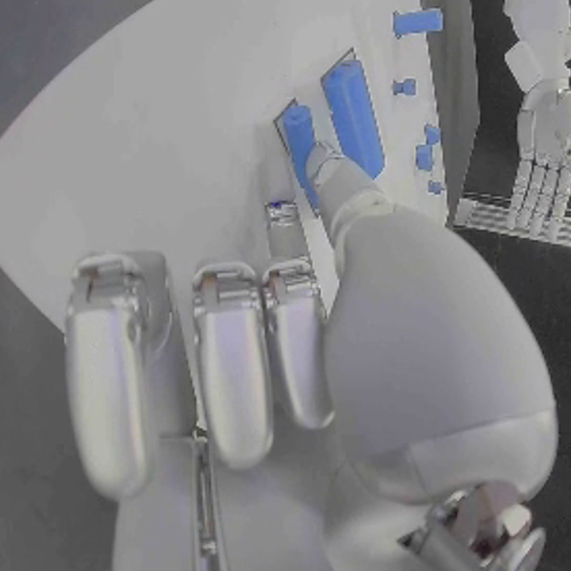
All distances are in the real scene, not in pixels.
distance between the spot at pixel (253, 191) and the spot at pixel (110, 209) - 7.0 cm
distance from the spot at pixel (187, 245) to the spot at pixel (245, 216) - 3.3 cm
nearer item, the spot at pixel (458, 92) vs the spot at pixel (305, 54) - The spot at pixel (305, 54)
Distance (the spot at pixel (458, 92), the spot at pixel (305, 54)) - 43.3 cm
the spot at pixel (253, 191) depth estimate - 14.3 cm
measured depth of the spot at pixel (245, 216) - 14.3 cm
